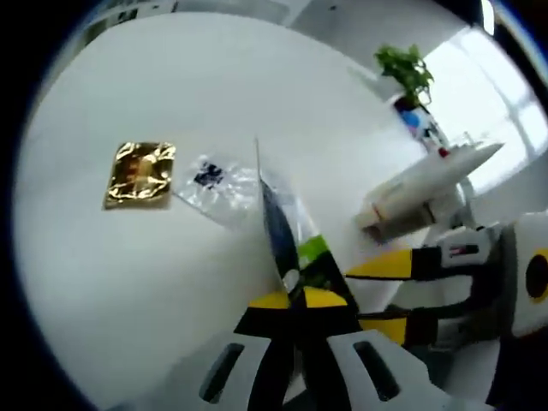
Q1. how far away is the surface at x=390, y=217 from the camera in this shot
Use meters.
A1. 0.173 m

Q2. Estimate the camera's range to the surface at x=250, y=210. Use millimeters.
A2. 147 mm

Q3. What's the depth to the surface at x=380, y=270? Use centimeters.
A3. 10.4 cm

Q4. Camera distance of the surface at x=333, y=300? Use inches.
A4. 3.3 in

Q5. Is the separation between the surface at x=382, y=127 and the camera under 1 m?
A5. Yes

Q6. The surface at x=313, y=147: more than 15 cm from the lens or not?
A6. Yes

